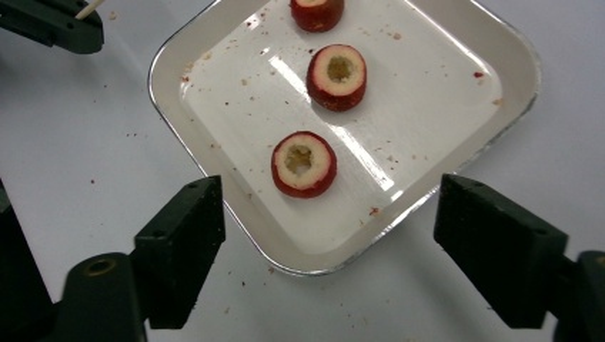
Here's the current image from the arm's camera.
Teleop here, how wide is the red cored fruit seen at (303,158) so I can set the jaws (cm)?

2.8 cm

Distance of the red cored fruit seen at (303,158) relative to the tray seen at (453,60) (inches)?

3.6 in

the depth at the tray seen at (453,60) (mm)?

155 mm

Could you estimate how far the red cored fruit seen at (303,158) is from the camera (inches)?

5.5 in

